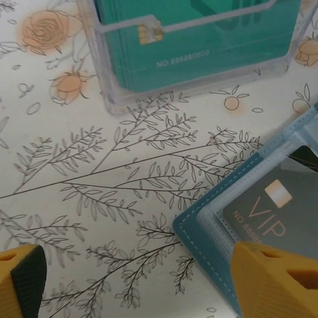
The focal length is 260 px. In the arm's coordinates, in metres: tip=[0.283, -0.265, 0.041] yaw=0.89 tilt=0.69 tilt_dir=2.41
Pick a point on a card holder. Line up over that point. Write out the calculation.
Card holder: at (201, 229)
Going straight down, the gripper lands at: (134, 248)
Offset right in the picture: about 0.032 m
Offset up in the picture: about 0.008 m
Picture right, in the arm's axes = (cos(yaw), sin(yaw)) = (cos(0.89), sin(0.89)) = (0.629, 0.777)
Picture up, in the arm's axes = (-sin(yaw), cos(yaw)) = (-0.777, 0.629)
Move = offset right * picture right + offset up * picture up = 0.032 * (0.629, 0.777) + 0.008 * (-0.777, 0.629) = (0.014, 0.030) m
Goal = tip + move = (0.283, -0.265) + (0.014, 0.030) = (0.297, -0.235) m
Distance to move = sqrt(0.014^2 + 0.030^2) = 0.033 m
Lined up before the move (within 0.02 m)? 0.033 >= 0.02, so no
